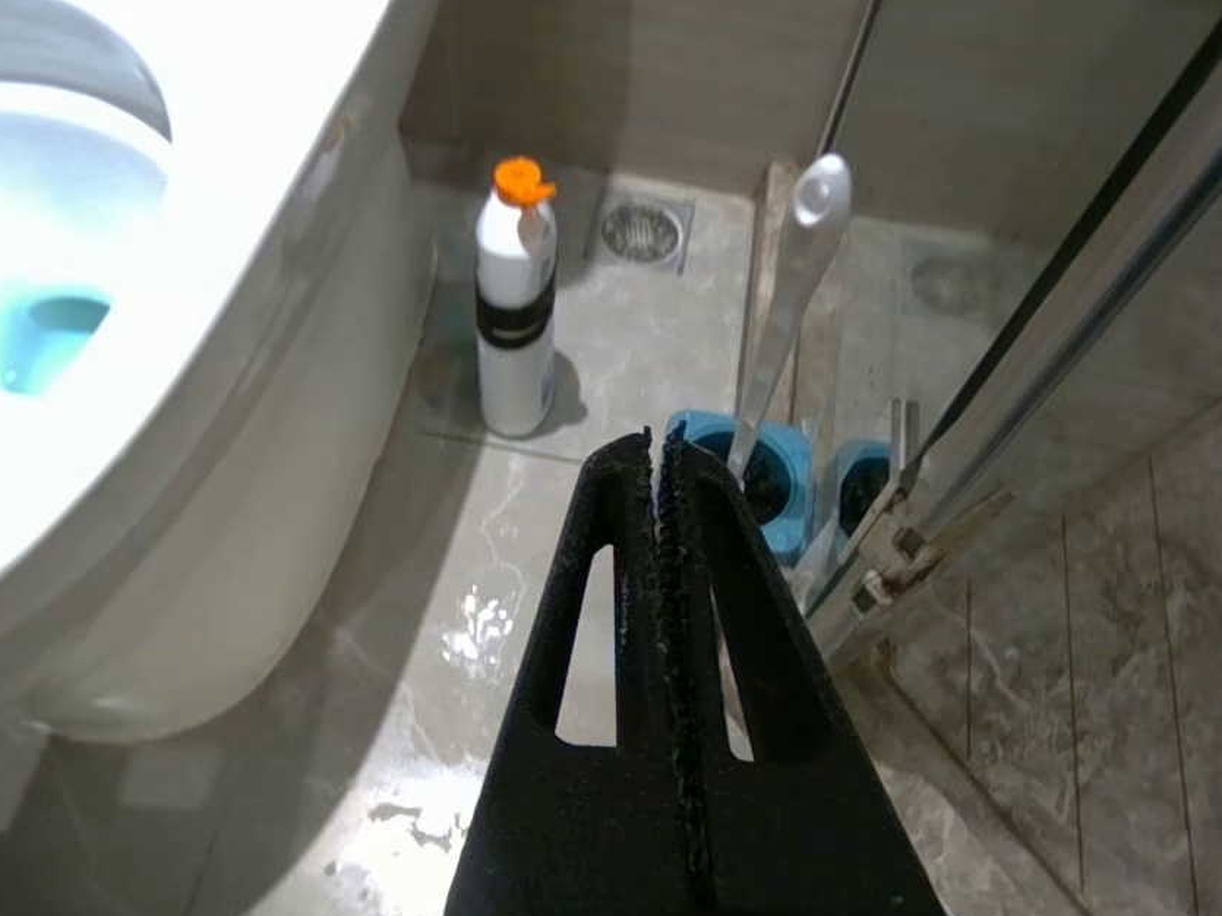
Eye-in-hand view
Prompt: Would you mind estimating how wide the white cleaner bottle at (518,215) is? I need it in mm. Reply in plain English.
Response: Measured across, the white cleaner bottle at (518,215) comes to 58 mm.

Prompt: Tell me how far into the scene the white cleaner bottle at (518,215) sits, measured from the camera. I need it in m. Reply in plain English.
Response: The white cleaner bottle at (518,215) lies at roughly 0.637 m from the camera.

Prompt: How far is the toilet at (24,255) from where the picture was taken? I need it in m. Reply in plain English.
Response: The toilet at (24,255) is at a depth of 0.589 m.

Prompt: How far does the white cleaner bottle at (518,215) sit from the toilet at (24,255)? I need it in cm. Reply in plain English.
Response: Straight-line distance, the toilet at (24,255) to the white cleaner bottle at (518,215): 31.7 cm.

